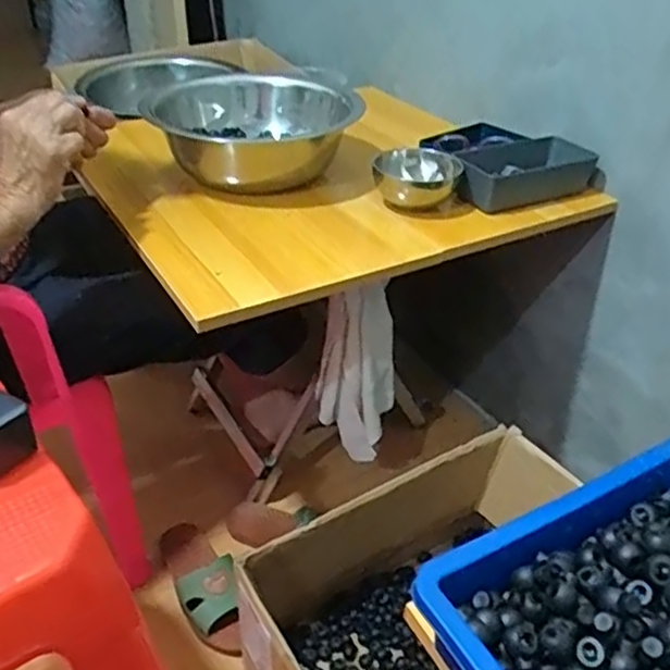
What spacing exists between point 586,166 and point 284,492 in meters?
0.667

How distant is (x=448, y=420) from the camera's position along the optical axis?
1307mm

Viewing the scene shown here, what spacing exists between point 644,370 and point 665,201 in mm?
247

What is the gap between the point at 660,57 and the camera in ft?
2.644

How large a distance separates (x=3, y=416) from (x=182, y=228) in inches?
13.34

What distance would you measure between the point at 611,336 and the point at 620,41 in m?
0.399

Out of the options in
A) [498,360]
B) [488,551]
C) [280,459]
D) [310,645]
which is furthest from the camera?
[498,360]

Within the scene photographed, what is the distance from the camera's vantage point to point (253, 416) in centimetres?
121.2

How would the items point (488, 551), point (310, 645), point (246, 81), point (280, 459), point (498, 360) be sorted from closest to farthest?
point (488, 551)
point (310, 645)
point (246, 81)
point (280, 459)
point (498, 360)

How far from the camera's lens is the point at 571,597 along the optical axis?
1.222 feet

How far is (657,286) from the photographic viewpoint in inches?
35.92

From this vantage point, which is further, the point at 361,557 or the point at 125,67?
the point at 125,67

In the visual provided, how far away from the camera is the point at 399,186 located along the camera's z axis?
86.5 centimetres

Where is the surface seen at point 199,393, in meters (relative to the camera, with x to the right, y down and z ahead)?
(-0.248, 0.107, 1.260)

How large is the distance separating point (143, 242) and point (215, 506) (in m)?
0.569

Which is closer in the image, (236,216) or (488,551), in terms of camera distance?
(488,551)

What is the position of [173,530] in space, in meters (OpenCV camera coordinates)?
(-0.245, 0.296, 1.043)

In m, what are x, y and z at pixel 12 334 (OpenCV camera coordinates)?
(-0.353, -0.001, 0.753)

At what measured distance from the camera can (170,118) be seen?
3.063 ft

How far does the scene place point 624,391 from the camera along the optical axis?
3.344 feet

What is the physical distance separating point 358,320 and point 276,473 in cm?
31.8

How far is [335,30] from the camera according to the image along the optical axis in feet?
4.888

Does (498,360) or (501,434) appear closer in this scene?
(501,434)
